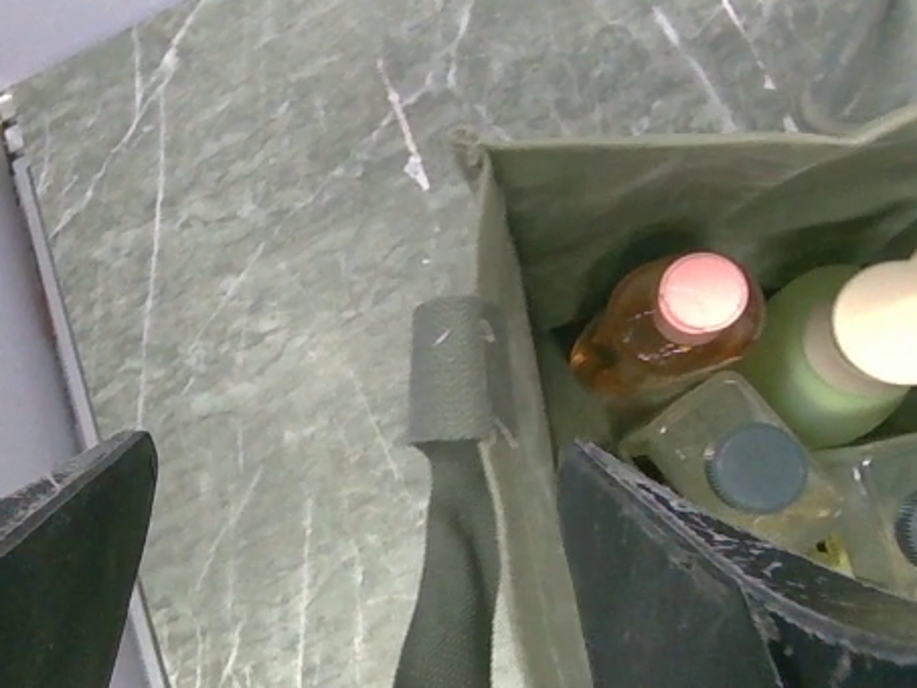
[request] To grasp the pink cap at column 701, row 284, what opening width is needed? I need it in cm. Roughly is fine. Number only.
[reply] 3
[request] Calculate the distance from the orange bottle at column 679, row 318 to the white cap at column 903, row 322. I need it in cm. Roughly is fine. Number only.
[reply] 9
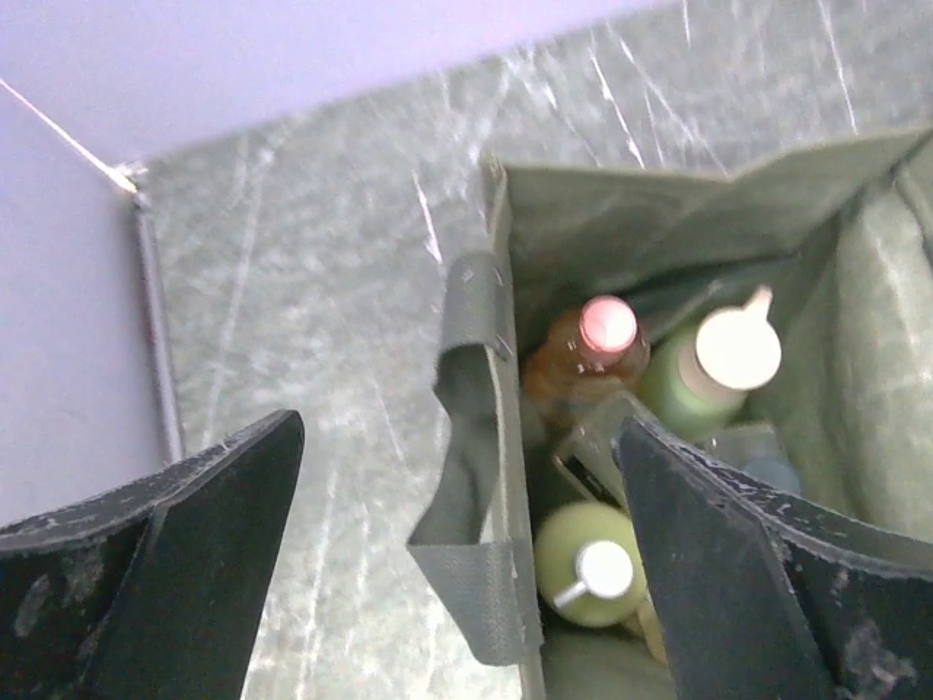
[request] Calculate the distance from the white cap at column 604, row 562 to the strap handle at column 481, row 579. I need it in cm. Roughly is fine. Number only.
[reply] 14
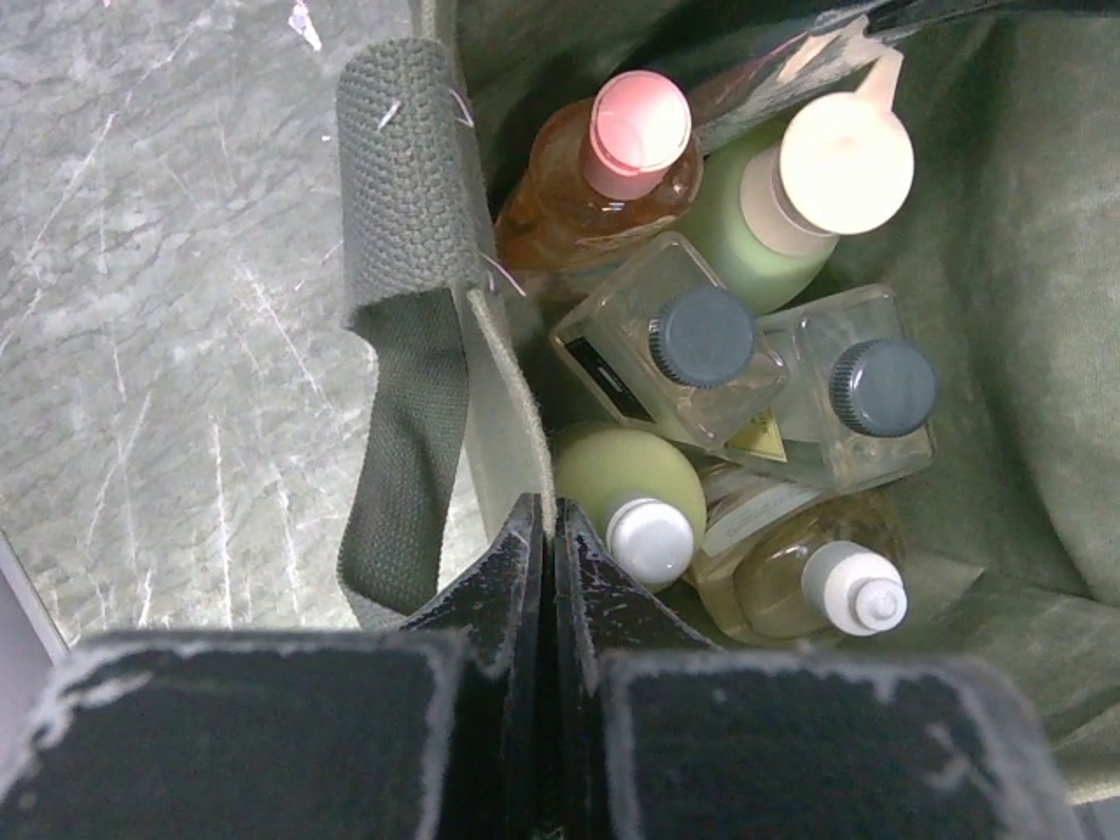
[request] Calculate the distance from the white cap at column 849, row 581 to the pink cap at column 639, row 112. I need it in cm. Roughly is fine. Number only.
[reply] 17
